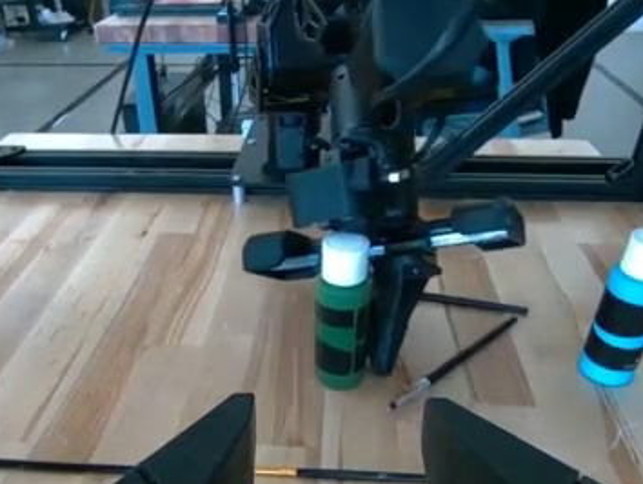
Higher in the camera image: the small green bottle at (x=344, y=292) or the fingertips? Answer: the small green bottle at (x=344, y=292)
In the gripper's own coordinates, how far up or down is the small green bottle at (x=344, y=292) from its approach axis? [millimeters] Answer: down: 42 millimeters
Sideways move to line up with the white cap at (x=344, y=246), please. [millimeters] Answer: right: 21 millimeters
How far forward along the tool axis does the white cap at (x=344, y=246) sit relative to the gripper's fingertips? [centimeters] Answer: 24.1 centimeters
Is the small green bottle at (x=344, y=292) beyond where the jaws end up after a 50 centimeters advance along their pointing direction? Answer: no
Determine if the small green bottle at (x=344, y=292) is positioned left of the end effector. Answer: no
